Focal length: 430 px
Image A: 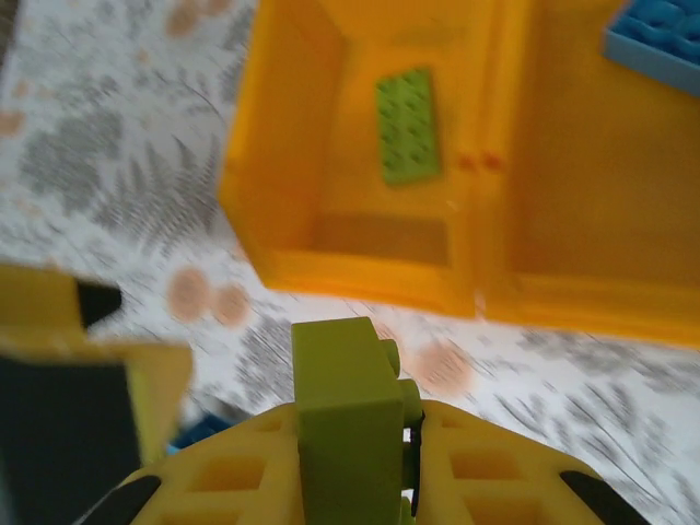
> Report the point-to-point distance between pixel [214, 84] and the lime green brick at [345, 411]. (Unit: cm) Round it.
32 cm.
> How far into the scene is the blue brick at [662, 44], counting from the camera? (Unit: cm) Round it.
19 cm.
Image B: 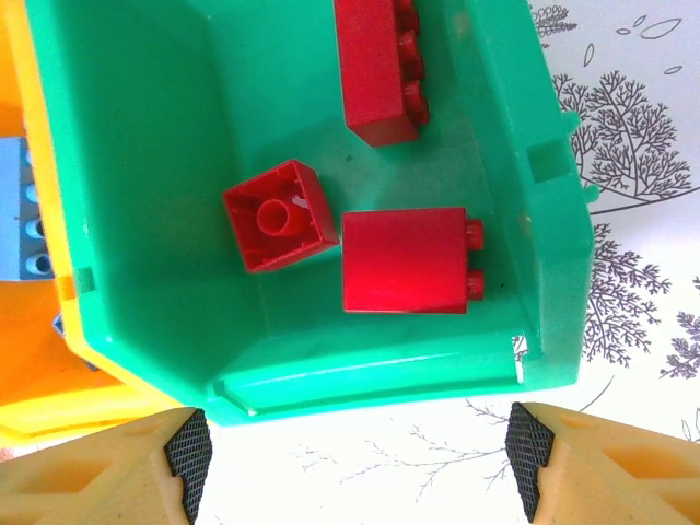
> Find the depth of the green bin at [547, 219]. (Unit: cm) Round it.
8 cm.
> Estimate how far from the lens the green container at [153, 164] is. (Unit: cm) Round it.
13 cm.
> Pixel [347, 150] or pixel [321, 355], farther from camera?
Pixel [347, 150].
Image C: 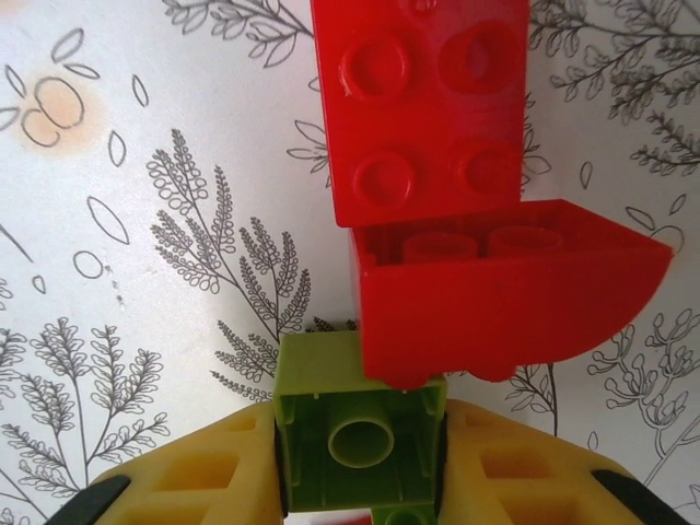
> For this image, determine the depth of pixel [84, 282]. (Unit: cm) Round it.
9 cm.
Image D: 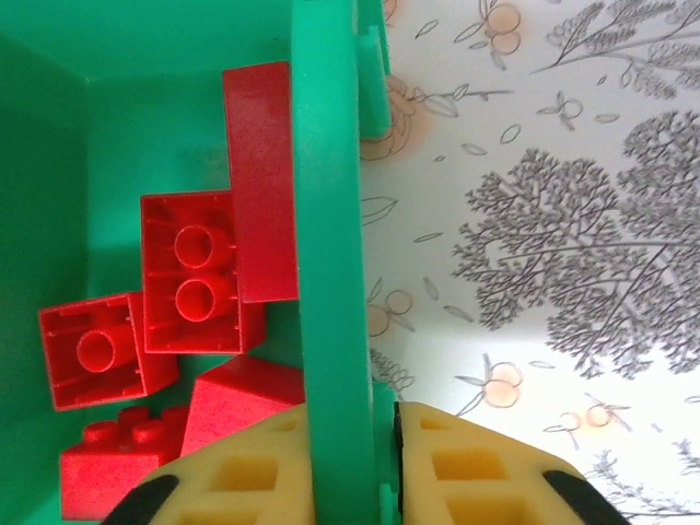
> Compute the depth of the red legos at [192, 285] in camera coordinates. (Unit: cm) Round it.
13 cm.
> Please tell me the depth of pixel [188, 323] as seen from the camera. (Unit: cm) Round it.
13 cm.
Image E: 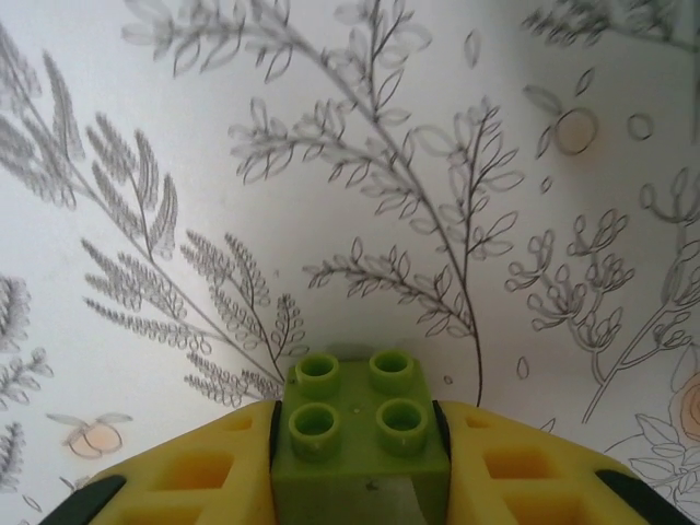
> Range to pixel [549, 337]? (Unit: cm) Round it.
11 cm.
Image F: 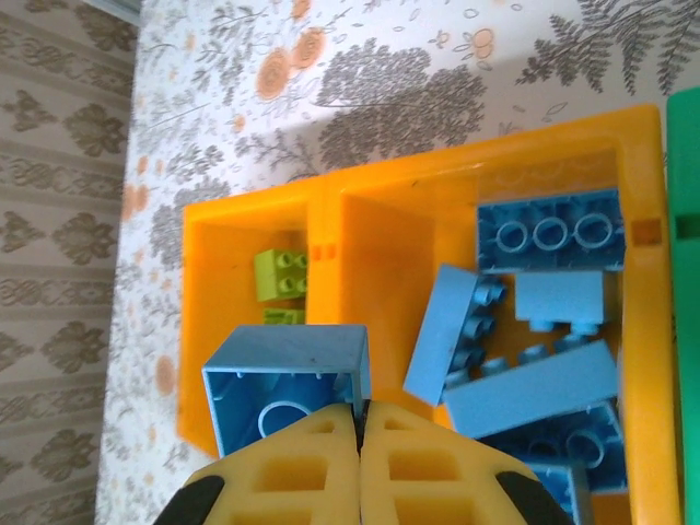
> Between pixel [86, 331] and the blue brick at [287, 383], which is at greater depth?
Pixel [86, 331].
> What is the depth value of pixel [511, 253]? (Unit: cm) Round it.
19 cm.
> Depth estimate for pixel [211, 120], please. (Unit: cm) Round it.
40 cm.
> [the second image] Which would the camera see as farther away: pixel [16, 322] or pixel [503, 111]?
Pixel [16, 322].
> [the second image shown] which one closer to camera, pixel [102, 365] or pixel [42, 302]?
Pixel [102, 365].
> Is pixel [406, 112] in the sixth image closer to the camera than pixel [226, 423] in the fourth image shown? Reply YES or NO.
NO.
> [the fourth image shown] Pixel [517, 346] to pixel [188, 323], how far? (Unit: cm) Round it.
11 cm.
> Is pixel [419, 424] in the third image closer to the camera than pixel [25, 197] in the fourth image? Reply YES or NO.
YES.
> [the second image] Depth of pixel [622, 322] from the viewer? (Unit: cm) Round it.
14 cm.
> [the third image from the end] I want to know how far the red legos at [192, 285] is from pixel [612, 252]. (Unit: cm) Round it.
13 cm.
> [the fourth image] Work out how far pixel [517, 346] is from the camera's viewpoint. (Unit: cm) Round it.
14 cm.
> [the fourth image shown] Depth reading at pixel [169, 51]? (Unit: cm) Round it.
14 cm.
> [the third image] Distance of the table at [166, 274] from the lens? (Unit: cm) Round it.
9 cm.
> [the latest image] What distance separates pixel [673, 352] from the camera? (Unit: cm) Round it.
11 cm.
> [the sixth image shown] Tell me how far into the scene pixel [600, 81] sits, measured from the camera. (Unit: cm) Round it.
19 cm.
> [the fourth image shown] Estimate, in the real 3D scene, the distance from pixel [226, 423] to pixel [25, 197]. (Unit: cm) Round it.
10 cm.
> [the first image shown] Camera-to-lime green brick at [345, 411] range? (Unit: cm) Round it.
7 cm.
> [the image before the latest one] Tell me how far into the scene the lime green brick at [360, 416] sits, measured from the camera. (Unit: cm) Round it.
9 cm.
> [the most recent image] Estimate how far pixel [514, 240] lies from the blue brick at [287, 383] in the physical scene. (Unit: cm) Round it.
13 cm.
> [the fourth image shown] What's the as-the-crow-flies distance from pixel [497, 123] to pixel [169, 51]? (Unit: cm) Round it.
11 cm.
